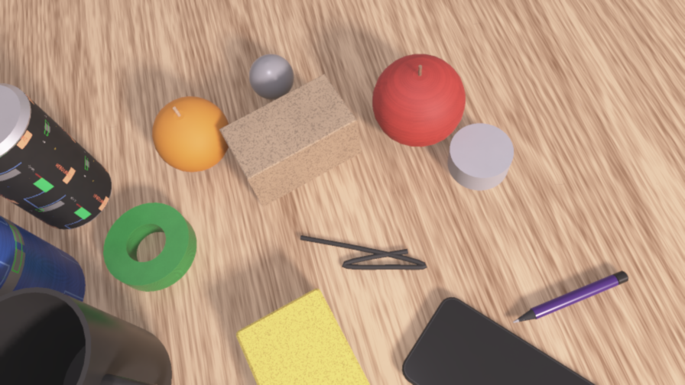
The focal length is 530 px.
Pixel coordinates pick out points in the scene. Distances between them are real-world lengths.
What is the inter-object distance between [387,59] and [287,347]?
0.904ft

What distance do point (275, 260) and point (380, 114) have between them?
0.464 ft

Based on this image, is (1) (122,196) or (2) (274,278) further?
(1) (122,196)

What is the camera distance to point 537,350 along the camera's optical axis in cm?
36.9

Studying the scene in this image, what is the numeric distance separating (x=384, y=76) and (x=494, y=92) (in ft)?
0.37

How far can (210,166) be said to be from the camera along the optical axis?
0.44 m

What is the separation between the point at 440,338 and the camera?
378 mm

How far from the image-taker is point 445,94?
400 millimetres

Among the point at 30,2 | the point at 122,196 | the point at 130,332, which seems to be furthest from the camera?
the point at 30,2

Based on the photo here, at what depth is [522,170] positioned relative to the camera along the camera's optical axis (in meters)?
0.44

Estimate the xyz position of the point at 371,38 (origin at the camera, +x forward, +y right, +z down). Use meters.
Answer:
(0.508, 0.027, -0.146)

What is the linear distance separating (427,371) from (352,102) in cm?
23.7

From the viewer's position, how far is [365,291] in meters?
0.41

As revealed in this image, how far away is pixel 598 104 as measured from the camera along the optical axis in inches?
17.91

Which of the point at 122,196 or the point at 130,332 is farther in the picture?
the point at 122,196

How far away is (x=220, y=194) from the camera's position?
0.45 meters

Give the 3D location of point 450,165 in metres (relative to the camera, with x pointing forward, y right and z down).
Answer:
(0.431, 0.087, -0.022)

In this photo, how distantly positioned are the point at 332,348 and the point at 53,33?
1.442 feet

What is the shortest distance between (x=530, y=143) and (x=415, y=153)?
95 mm

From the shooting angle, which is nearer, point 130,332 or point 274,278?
point 130,332

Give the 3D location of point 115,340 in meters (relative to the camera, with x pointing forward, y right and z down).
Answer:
(0.322, -0.137, 0.089)

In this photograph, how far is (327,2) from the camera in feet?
1.75

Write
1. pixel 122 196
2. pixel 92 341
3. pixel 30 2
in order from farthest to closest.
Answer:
1. pixel 30 2
2. pixel 122 196
3. pixel 92 341
